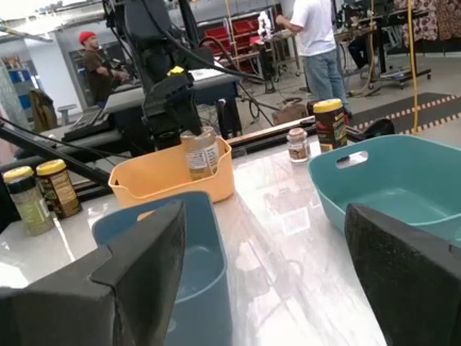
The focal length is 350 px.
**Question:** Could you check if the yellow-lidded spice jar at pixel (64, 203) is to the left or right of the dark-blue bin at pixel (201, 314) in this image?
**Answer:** left

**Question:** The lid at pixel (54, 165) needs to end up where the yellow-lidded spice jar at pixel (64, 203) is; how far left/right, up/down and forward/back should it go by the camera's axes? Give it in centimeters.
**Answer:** right by 1.5 cm, then down by 7.4 cm, then forward by 0.7 cm

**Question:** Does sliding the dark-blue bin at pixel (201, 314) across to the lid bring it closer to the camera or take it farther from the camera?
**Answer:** farther

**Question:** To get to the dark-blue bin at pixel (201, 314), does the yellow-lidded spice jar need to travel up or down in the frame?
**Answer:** down

